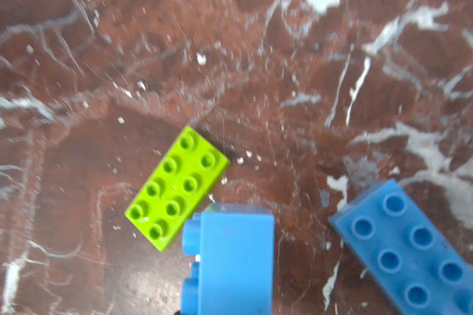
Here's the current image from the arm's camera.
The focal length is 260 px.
(1) Assuming they are the same real size, which would fill more of this camera's frame, the lime green brick at 176,186 or the blue studded plastic lego brick at 234,270?
Solution: the blue studded plastic lego brick
(2) Taking the top-left corner as the origin, which would have the minimum y pixel coordinate, the lime green brick at 176,186 or the blue studded plastic lego brick at 234,270?
Solution: the lime green brick
(3) With equal real widths, which would appear narrower in the image: the lime green brick at 176,186 or the blue studded plastic lego brick at 234,270?
Solution: the lime green brick
